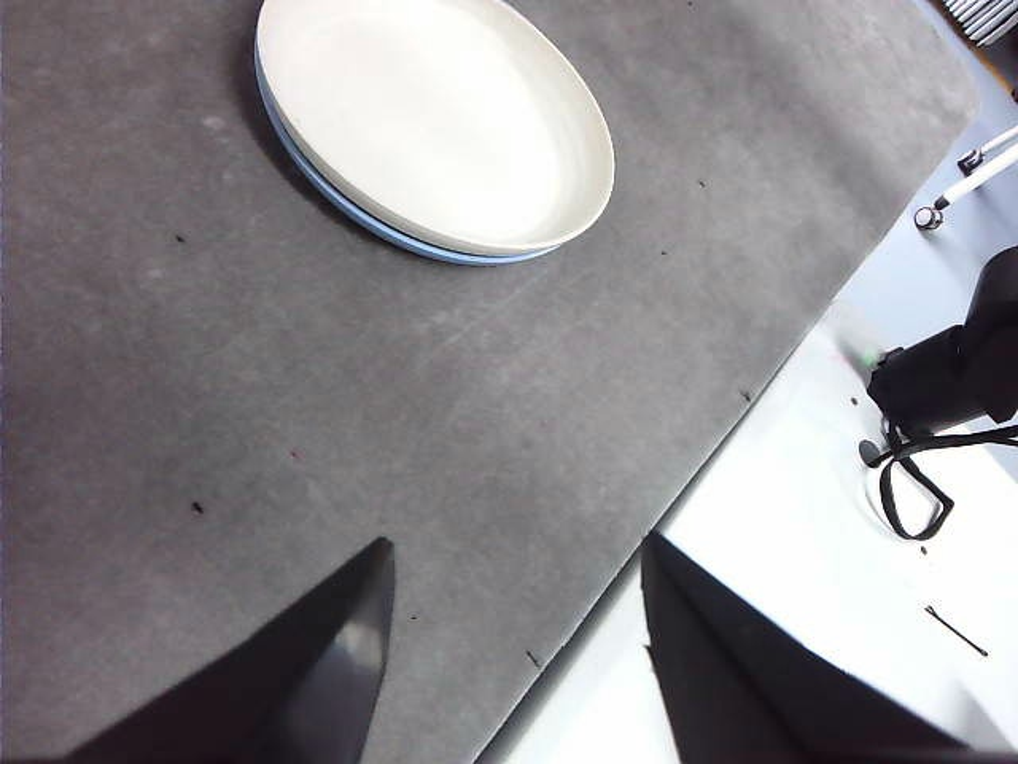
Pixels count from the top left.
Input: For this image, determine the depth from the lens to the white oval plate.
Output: Approx. 42.2 cm
